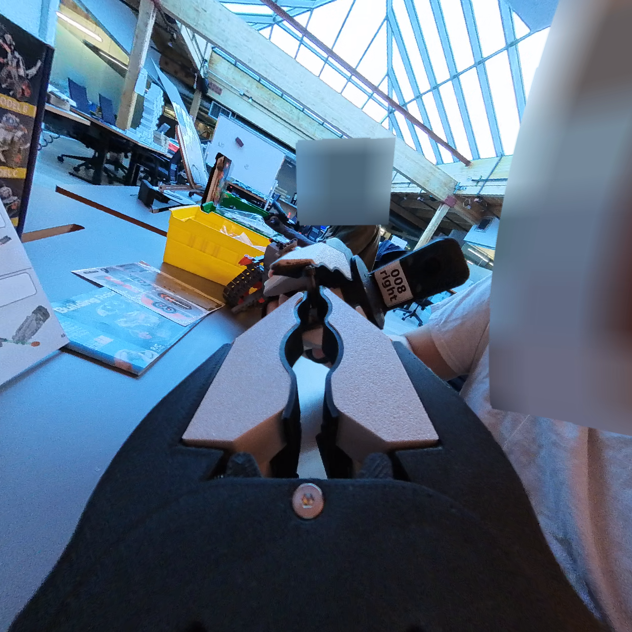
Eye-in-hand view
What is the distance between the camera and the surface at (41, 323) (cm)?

22.2 cm

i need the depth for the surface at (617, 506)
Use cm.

21.6 cm

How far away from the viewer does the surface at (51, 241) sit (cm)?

39.4 cm

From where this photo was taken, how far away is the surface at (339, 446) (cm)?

7.8 cm

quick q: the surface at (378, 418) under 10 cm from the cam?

yes

